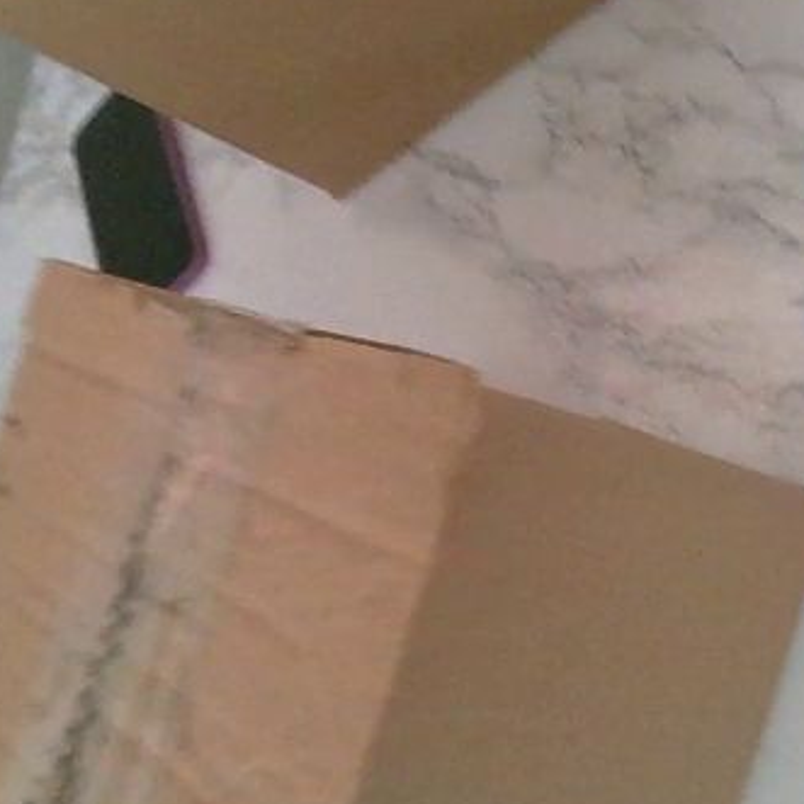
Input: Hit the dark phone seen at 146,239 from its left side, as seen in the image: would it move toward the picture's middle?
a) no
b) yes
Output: b) yes
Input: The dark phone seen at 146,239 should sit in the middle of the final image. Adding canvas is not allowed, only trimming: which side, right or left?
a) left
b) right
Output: b) right
